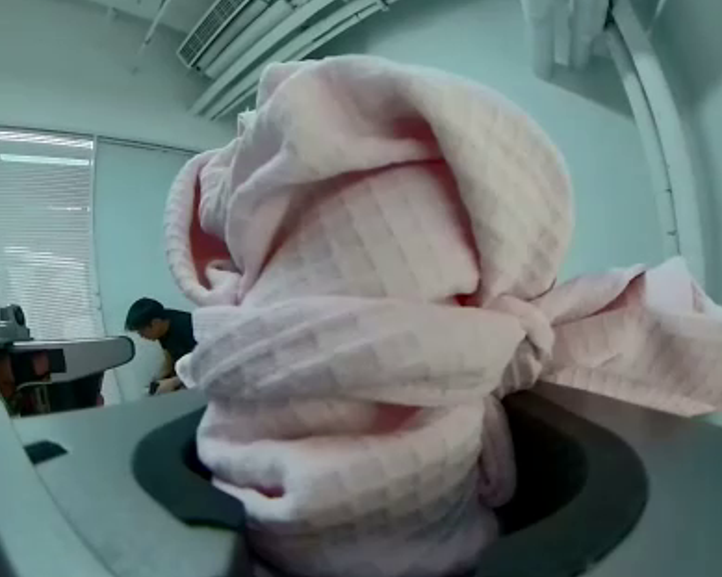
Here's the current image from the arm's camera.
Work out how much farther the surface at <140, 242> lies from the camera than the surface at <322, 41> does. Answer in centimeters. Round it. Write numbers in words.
Forty-two centimetres.
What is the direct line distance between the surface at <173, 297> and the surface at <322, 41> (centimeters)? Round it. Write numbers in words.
Two hundred thirty-two centimetres.
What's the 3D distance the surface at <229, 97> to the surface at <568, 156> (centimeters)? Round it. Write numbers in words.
Two hundred sixty-two centimetres.
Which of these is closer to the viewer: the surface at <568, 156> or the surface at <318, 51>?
The surface at <568, 156>.
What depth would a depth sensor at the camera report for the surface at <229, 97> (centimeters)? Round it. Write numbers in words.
One hundred ninety-nine centimetres.
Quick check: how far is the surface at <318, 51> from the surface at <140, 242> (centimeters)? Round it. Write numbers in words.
Two hundred sixteen centimetres.
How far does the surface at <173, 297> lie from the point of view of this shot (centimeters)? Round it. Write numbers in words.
Two hundred sixteen centimetres.
